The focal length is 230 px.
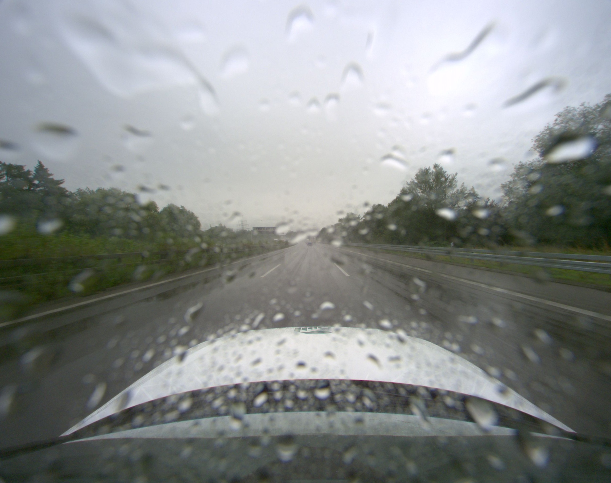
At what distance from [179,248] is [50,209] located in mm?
52162

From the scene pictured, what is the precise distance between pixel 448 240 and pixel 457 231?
7.15 feet

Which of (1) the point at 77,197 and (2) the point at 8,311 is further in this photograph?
(1) the point at 77,197

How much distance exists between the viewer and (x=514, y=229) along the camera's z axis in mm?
20529

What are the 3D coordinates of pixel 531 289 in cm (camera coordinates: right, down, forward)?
(636, 140, 655)

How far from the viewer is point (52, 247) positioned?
6.40 metres

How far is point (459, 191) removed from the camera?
36.8m

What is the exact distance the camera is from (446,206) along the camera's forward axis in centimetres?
3095

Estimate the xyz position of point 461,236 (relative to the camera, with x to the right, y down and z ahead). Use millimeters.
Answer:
(22186, -454, 33348)

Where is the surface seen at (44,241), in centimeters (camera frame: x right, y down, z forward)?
(-755, 4, 651)

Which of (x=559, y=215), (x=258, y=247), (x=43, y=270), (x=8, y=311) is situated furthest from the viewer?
(x=258, y=247)

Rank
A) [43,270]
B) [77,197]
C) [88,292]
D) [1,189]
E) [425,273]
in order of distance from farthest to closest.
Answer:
[77,197] → [1,189] → [425,273] → [88,292] → [43,270]

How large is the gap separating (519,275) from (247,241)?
24087 mm

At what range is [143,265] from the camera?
392 inches

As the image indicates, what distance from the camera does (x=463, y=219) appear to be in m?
32.4

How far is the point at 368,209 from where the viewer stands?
77990mm

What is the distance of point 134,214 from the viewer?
4759 centimetres

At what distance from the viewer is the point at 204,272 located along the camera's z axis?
1222 cm

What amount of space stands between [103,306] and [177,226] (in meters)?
63.1

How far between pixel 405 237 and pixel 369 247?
5964 mm

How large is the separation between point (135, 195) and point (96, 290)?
55.6m

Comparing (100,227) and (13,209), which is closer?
(13,209)

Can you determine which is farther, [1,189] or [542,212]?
[1,189]
